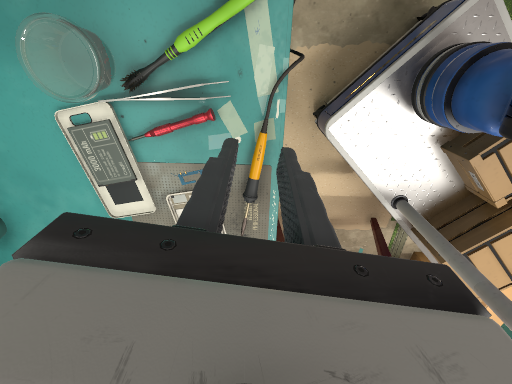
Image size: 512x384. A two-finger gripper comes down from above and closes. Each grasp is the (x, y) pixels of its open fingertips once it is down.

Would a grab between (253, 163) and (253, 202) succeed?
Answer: No

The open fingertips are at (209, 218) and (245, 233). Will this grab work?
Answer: No

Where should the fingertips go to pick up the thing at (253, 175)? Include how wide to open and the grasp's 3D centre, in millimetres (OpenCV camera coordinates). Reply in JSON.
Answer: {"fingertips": [[243, 157], [271, 163]], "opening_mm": 36, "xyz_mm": [2, -40, 316]}

